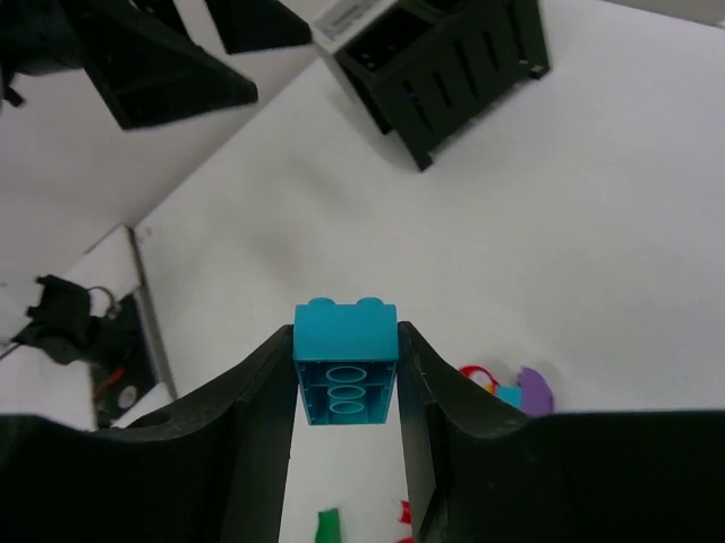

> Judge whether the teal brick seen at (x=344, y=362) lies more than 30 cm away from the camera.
no
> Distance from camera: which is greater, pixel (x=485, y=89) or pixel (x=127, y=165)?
pixel (x=127, y=165)
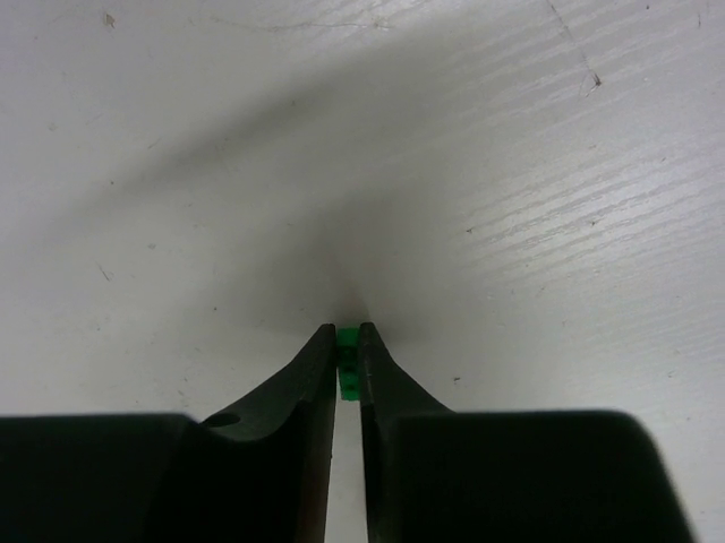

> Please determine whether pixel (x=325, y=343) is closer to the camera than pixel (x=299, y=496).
no
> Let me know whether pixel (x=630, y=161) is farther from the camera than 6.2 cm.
yes
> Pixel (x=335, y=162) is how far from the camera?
12.5 cm
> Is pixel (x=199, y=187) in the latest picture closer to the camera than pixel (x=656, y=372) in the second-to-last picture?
yes
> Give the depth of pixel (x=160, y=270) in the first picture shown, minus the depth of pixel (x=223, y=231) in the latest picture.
55.1 cm
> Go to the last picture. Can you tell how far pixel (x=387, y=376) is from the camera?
9.6 cm
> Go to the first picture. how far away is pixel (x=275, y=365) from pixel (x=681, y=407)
32.2 cm
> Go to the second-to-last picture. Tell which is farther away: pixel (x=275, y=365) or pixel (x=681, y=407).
pixel (x=681, y=407)
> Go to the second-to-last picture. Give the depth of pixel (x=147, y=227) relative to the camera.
77.2 cm
